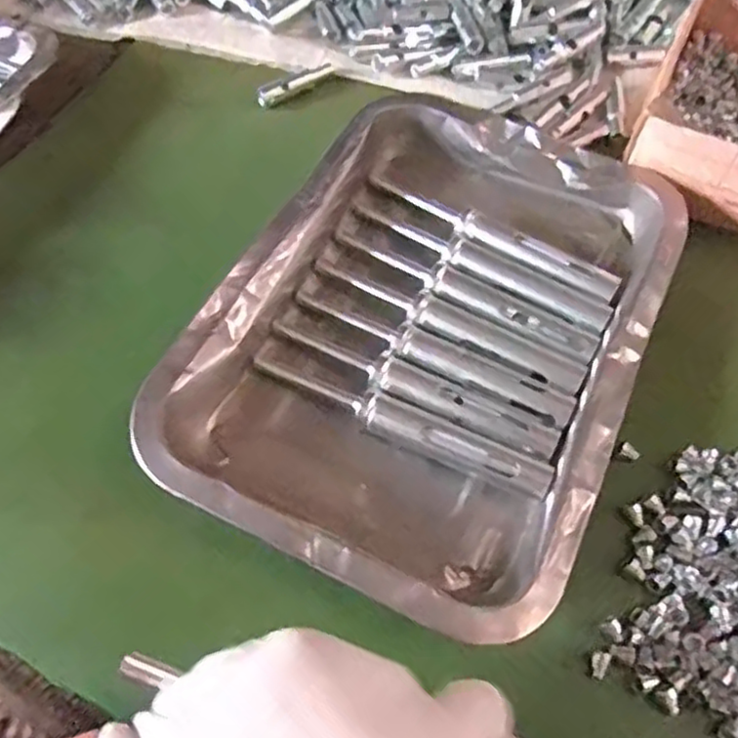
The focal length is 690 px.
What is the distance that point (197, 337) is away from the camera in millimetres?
305

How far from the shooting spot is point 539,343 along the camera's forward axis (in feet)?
1.06

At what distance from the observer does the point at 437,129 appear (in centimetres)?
37.6

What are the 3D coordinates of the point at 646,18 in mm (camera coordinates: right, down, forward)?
(178, -225, 440)

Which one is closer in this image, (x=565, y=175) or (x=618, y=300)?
(x=618, y=300)

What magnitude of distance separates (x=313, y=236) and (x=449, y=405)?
0.373 feet

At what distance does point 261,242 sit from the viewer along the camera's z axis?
33.1cm

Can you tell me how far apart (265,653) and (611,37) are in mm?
421

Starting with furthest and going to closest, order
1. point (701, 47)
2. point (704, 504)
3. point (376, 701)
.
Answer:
point (701, 47) > point (704, 504) > point (376, 701)

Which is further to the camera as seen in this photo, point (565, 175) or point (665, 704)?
point (565, 175)

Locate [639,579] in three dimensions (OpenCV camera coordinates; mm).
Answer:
(111, 86, 281)

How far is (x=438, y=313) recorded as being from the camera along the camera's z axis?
1.085ft

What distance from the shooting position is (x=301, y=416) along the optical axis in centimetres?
31.7

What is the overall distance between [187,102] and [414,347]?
24.5 cm

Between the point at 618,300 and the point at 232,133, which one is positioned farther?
the point at 232,133

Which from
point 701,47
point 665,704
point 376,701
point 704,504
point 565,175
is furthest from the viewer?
point 701,47

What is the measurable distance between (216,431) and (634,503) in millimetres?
187

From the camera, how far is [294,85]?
428 millimetres

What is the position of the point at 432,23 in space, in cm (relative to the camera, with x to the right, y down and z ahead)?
(4.1, -22.3, 44.3)

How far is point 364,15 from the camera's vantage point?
1.515 ft

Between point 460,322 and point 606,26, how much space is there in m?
0.25

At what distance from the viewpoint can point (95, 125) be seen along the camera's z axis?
1.401ft

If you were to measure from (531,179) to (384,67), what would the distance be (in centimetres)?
13.0
